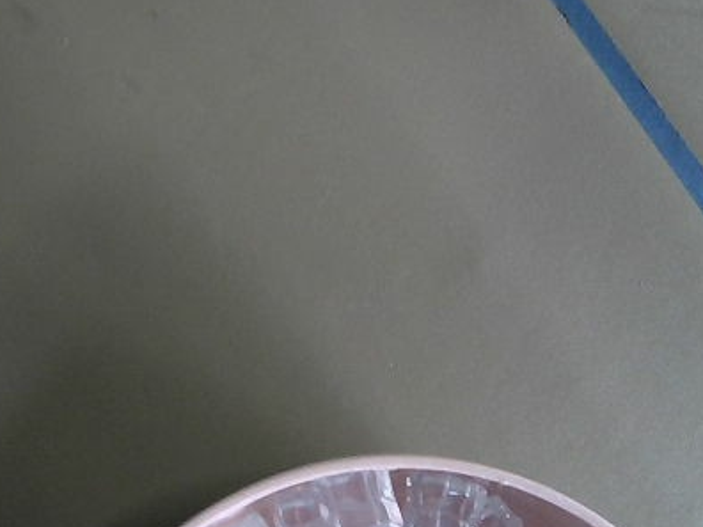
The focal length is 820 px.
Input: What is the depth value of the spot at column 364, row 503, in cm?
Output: 26.3
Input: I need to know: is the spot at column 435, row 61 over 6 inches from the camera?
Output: yes
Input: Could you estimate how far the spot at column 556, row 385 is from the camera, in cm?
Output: 32.5
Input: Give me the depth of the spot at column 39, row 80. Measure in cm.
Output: 32.0
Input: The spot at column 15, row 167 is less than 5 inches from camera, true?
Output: no
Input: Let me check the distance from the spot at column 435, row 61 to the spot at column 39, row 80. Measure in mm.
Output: 153
